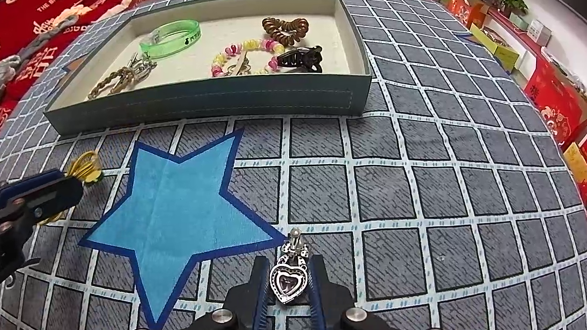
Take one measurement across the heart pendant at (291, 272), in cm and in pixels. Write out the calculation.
Physical size ≈ 3.2 cm
Edge pixels: (278, 301), (305, 243)
Size in the image = √((305 - 278)² + (301 - 243)²) = 64 px
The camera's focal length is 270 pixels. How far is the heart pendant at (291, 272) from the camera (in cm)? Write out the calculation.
Depth = focal length × physical size / size in the image = 270 × 3.2 / 64 = 13.5 cm
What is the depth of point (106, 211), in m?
0.15
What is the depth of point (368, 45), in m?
0.24
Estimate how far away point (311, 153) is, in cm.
16.3
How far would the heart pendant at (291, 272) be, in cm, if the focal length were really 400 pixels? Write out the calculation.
Depth = focal length × physical size / size in the image = 400 × 3.2 / 64 = 20.0 cm
